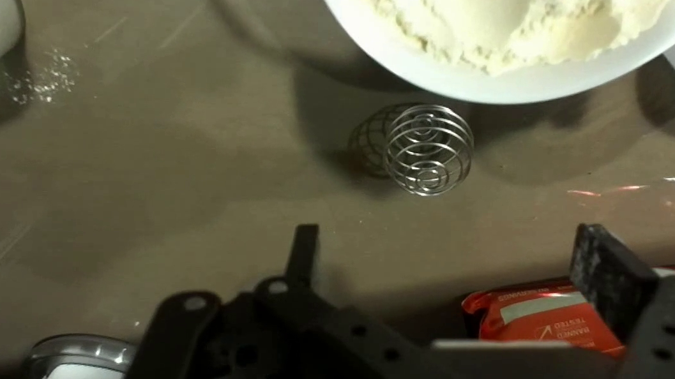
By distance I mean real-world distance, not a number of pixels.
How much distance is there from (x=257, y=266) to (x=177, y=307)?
29.4 cm

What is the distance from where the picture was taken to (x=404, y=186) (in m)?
0.324

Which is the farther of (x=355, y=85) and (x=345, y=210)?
(x=345, y=210)

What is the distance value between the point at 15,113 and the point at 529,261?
378 millimetres

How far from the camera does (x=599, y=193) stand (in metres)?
0.308

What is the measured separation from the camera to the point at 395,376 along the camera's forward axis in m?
0.078

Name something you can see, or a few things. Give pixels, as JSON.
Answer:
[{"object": "round metal wire ball", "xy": [430, 148]}]

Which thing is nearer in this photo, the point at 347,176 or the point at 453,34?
the point at 453,34

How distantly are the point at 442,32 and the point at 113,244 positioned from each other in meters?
0.322

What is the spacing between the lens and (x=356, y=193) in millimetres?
333

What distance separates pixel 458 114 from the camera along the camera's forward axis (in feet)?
0.929

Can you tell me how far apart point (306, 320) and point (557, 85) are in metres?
0.157

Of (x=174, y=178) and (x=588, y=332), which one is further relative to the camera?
(x=174, y=178)

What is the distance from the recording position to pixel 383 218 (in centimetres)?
34.6

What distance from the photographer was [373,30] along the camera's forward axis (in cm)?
19.3

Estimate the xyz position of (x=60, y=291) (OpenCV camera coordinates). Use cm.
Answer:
(-25.7, 9.5, 44.9)

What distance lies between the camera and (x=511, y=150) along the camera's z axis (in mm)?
295

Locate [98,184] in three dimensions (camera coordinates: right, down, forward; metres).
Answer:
(-0.176, -0.003, 0.355)
